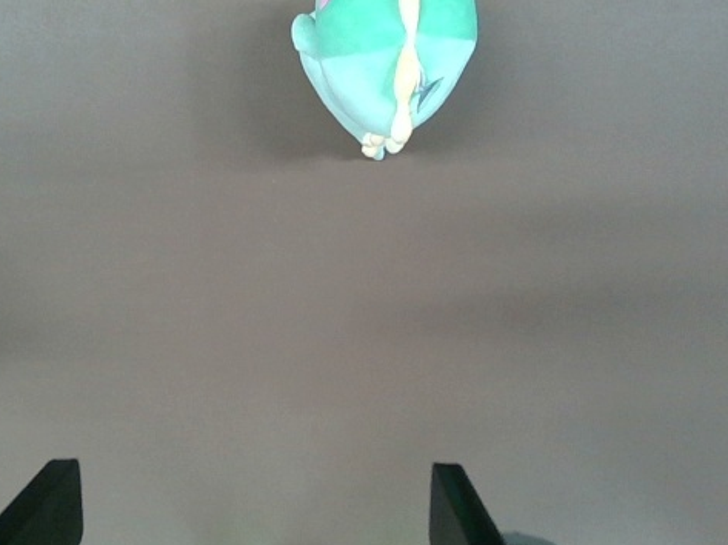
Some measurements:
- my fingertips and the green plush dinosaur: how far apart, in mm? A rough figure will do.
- Estimated at 273 mm.
